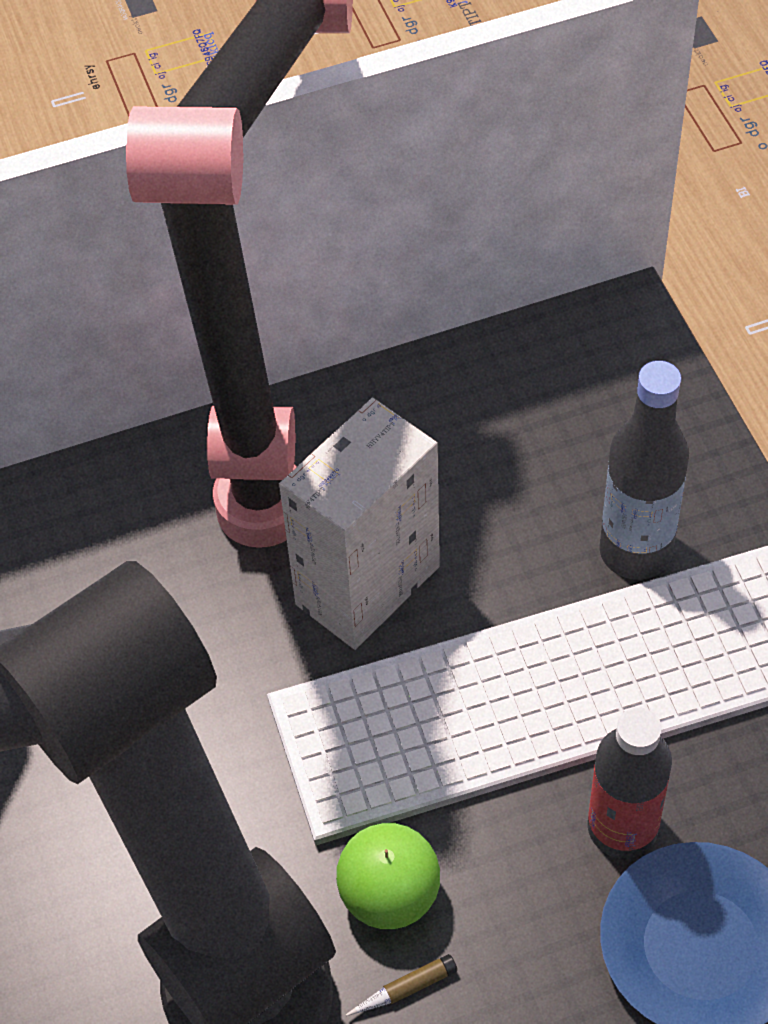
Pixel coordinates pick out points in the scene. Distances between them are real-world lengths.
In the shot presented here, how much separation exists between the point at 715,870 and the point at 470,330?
0.545 meters

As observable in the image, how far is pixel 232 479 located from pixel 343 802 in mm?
281

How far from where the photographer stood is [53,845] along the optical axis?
149.3 cm

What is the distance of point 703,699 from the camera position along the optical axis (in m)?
1.524

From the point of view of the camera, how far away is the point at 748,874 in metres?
1.447

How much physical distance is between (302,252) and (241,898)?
56.5cm

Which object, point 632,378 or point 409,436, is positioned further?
point 632,378

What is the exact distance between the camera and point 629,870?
144.7 cm

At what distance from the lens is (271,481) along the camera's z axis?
5.203 ft

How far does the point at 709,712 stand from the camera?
1521 mm

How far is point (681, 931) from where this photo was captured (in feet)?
4.709

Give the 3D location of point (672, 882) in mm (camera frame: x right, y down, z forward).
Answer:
(212, 272, 1451)

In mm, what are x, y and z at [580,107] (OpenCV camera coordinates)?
(157, -323, 1580)

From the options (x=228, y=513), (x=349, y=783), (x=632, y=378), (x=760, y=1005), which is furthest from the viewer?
(x=632, y=378)

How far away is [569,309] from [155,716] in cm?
74.6

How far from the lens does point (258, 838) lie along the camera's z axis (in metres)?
1.491

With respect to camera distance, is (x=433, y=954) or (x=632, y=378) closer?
(x=433, y=954)
